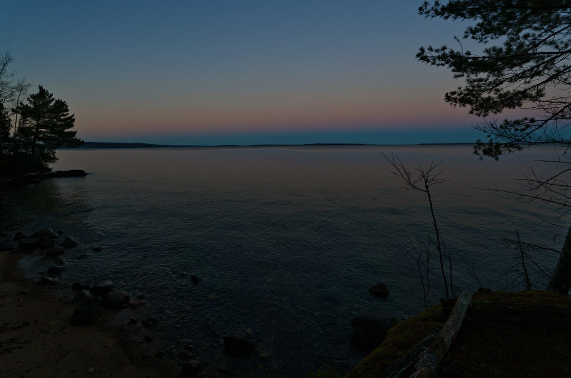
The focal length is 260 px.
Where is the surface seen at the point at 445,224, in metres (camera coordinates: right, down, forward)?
(15.44, 3.44, 24.68)

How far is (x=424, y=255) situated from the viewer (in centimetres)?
1829

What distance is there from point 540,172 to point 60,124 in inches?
4758

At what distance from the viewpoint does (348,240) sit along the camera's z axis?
2081 cm

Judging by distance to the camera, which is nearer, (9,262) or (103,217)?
(9,262)

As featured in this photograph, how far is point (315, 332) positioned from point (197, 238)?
44.2ft

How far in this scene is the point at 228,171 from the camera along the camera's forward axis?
72.5 metres

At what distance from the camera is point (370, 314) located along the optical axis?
36.3ft

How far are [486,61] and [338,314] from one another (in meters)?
11.6

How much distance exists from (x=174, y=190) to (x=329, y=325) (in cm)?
3835

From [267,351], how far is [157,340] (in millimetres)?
4204

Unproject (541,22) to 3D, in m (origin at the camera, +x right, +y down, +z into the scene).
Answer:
(8.47, -5.52, 8.43)

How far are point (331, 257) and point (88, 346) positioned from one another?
1341 centimetres

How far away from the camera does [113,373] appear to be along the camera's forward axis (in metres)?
8.11

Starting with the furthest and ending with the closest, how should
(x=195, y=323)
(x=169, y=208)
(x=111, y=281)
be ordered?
(x=169, y=208) → (x=111, y=281) → (x=195, y=323)

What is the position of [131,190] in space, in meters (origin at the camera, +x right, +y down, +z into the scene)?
(-25.23, 0.31, 42.07)

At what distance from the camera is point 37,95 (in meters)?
51.6

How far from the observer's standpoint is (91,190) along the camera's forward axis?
4245 cm

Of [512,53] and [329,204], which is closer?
[512,53]

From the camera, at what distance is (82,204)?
105 feet

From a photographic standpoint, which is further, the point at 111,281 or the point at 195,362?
the point at 111,281

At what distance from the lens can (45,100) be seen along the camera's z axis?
52399mm

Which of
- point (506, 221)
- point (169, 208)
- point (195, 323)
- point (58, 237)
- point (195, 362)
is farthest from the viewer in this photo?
point (169, 208)
